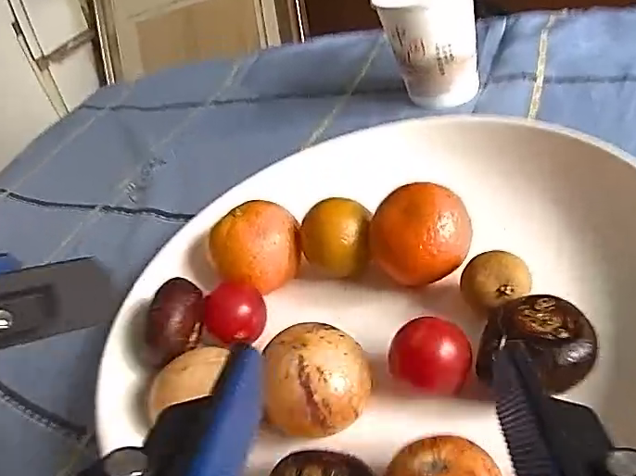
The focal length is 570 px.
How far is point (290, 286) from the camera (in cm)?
28.2
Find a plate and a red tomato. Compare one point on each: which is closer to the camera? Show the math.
Plate: at (606, 237), depth ≈ 24.4 cm
Red tomato: at (426, 355), depth ≈ 19.9 cm
Depths: 19.9 < 24.4
Closer: red tomato
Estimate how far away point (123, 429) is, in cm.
20.0
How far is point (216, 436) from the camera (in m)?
0.09
